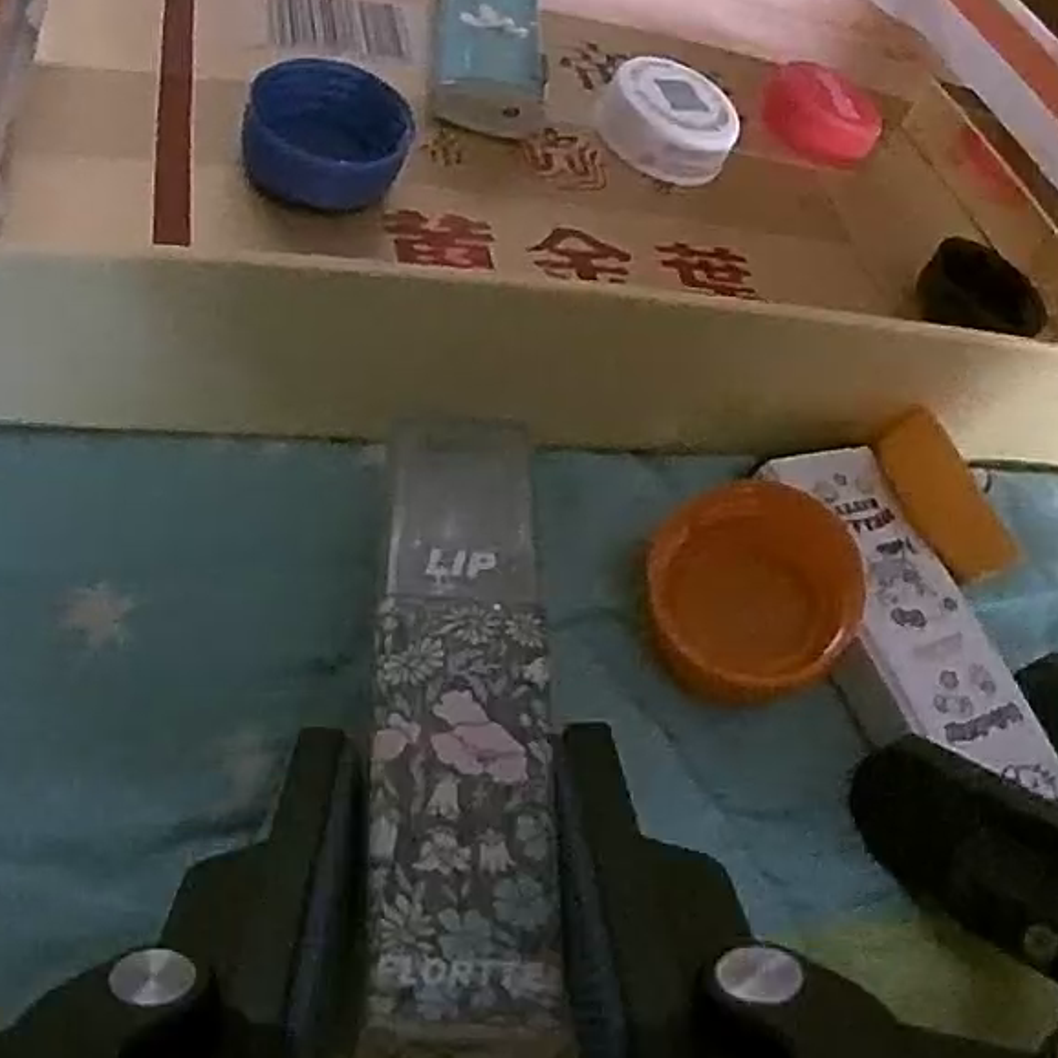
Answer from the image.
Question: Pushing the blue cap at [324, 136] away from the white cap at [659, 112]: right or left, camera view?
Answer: left

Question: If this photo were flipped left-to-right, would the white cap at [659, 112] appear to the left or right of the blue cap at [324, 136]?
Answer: left

